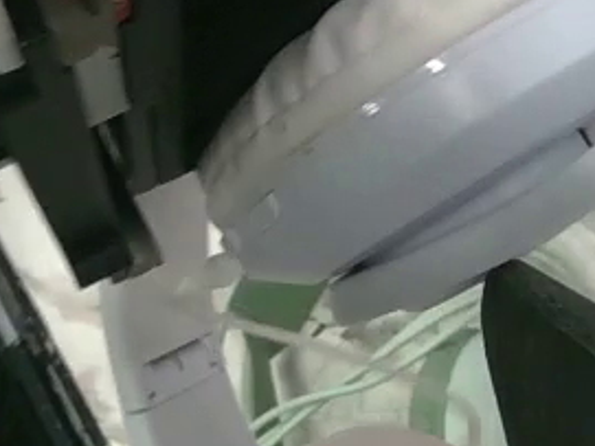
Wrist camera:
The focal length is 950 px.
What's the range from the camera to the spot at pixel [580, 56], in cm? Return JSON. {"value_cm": 13.2}
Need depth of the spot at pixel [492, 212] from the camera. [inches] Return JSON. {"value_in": 5.4}
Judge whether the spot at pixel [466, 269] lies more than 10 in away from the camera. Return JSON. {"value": false}
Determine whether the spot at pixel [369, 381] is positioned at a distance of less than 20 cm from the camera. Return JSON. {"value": false}
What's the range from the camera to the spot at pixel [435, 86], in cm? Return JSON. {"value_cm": 13.2}
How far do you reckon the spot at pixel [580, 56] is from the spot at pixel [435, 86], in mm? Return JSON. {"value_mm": 20}
